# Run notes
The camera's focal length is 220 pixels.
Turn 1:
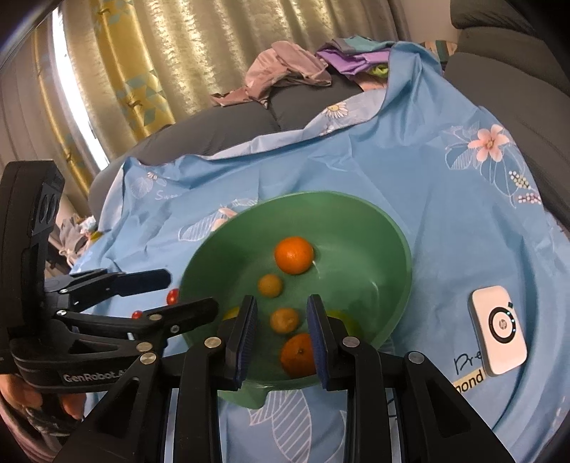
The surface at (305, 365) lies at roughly 15.0 cm from the camera.
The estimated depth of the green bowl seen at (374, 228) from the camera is 20.0 cm.
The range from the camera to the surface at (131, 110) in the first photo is 73.3 cm.
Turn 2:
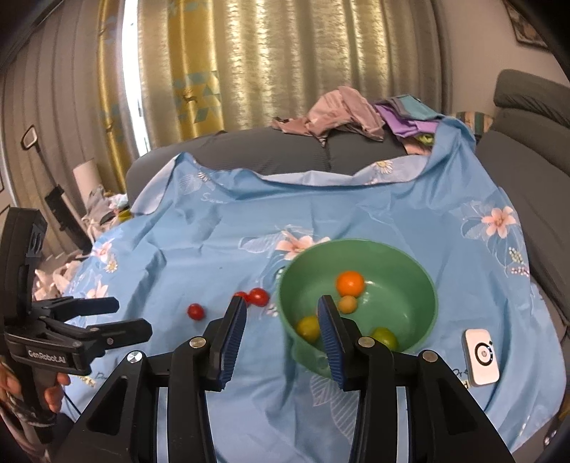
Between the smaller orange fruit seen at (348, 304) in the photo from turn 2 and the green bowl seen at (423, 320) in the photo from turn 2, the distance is 11.2 cm.
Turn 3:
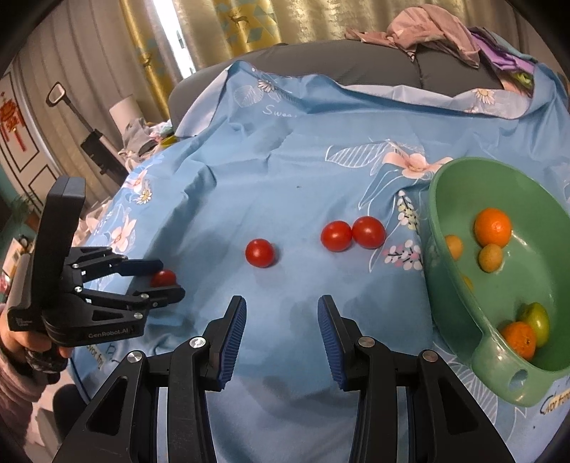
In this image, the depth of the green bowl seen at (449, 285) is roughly 9.6 cm.
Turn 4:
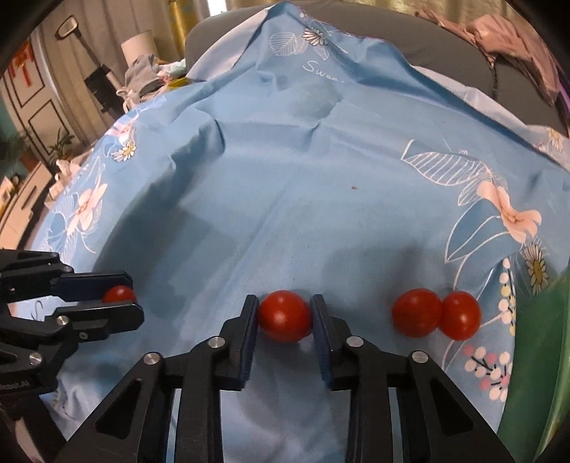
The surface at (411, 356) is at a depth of 6.5 cm.
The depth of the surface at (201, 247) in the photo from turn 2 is 44.0 cm.
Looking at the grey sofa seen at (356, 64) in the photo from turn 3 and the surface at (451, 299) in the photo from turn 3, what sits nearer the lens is the surface at (451, 299) in the photo from turn 3.
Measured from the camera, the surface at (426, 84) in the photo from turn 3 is 35.3 cm away.
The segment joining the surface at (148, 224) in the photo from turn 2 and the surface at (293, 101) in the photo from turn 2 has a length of 86.1 cm.
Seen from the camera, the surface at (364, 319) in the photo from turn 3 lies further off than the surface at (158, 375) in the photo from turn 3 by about 9.2 cm.
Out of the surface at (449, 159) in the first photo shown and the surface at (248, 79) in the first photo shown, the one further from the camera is the surface at (248, 79) in the first photo shown.
